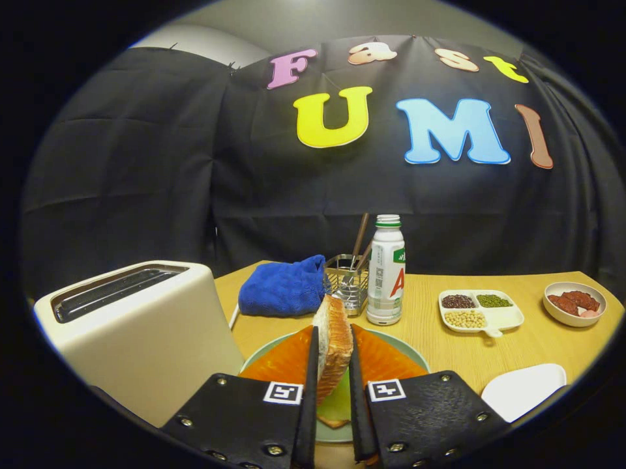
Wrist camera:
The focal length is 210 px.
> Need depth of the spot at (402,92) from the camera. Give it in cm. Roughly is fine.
Roughly 54 cm.
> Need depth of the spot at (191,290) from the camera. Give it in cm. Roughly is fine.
Roughly 14 cm.
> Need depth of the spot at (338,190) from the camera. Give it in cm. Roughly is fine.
Roughly 68 cm.
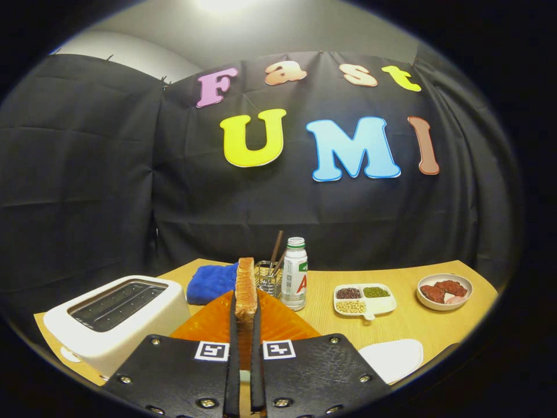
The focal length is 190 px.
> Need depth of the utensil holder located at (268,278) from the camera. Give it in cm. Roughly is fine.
Roughly 45 cm.
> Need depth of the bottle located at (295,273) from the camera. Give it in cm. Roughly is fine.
Roughly 38 cm.
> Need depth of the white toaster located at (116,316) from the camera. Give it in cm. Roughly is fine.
Roughly 12 cm.
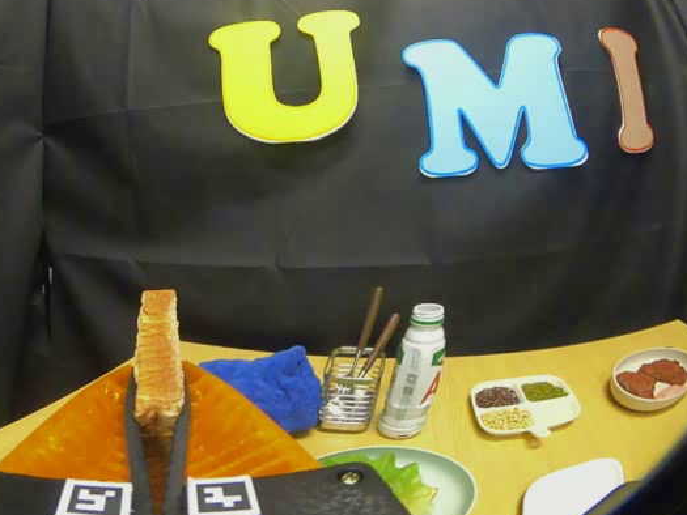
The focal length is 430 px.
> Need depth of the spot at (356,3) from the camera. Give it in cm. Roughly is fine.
Roughly 75 cm.
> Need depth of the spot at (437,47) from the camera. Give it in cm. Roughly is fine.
Roughly 74 cm.
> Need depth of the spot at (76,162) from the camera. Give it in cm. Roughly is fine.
Roughly 83 cm.
